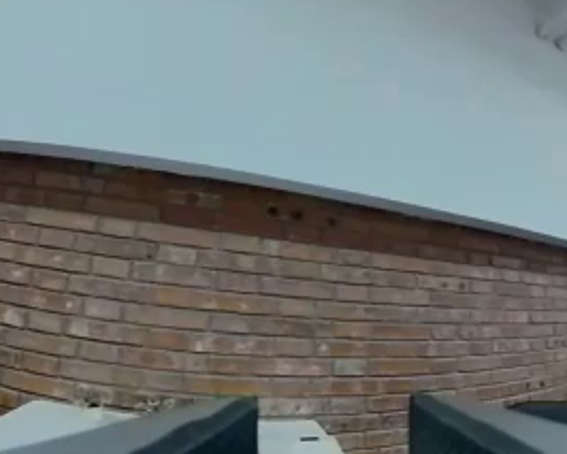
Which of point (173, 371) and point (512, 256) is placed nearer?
point (173, 371)

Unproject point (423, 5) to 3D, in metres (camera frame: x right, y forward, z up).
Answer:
(0.594, 1.209, 1.014)

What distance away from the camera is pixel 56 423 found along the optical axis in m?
0.600

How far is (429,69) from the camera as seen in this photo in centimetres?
109.8

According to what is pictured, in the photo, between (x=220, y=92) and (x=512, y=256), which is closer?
(x=220, y=92)

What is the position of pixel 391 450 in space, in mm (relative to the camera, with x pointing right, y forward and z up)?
(325, 850, -715)

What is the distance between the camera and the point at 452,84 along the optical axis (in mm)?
1107

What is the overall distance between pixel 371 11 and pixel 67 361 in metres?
1.561

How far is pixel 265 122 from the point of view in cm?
89.4

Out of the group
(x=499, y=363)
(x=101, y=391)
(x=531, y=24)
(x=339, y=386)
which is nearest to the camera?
(x=101, y=391)

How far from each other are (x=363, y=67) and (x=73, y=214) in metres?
1.021

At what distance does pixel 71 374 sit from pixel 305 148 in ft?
2.945

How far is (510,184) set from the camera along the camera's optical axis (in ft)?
3.412

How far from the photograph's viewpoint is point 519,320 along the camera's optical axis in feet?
3.469

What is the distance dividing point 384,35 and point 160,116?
86.6 cm

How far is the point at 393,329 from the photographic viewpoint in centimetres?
95.4

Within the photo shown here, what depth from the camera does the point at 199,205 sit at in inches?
37.16

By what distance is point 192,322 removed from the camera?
857mm

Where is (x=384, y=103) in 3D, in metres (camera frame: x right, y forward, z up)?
(0.328, 1.002, 0.417)

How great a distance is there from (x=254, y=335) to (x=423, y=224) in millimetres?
686

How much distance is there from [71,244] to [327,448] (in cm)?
83.6

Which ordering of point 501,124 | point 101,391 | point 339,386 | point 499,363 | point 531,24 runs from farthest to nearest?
point 531,24 > point 501,124 > point 499,363 > point 339,386 > point 101,391

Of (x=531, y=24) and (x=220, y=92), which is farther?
(x=531, y=24)
